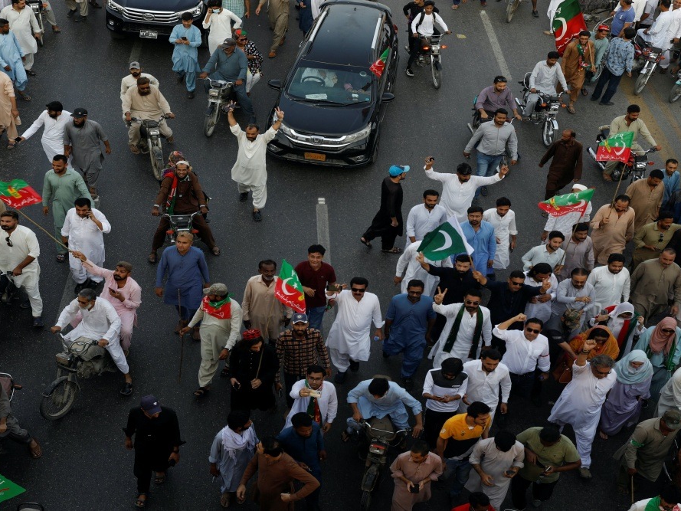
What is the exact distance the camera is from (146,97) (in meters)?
13.2

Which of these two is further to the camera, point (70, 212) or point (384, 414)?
point (70, 212)

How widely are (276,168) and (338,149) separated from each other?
1.04m

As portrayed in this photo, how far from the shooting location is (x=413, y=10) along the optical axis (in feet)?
55.8

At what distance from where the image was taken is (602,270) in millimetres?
10551

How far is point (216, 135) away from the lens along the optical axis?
14.5 metres

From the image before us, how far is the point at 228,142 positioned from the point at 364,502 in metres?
7.34

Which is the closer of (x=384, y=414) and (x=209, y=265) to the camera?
(x=384, y=414)

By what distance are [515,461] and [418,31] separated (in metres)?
10.1

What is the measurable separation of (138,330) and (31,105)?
19.1 feet

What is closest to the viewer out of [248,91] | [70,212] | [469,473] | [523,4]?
[469,473]

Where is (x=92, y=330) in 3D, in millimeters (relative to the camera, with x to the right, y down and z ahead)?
(-2640, 799, 9556)

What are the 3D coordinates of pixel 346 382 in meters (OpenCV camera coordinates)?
(0.07, 1.46, 10.30)

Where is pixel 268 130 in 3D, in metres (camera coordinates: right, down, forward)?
(-1.00, -1.74, 12.51)

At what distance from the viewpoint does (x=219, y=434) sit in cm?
831

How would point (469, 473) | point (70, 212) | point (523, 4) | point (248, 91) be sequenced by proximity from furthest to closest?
point (523, 4) > point (248, 91) > point (70, 212) > point (469, 473)

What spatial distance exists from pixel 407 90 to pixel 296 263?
5791mm

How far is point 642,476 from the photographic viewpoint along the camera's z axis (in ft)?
30.2

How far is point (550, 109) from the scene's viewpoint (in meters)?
14.9

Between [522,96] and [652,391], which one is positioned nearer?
[652,391]

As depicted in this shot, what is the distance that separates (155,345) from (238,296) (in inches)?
51.9

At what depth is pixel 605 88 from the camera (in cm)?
1700

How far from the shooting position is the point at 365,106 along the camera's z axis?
46.4 feet
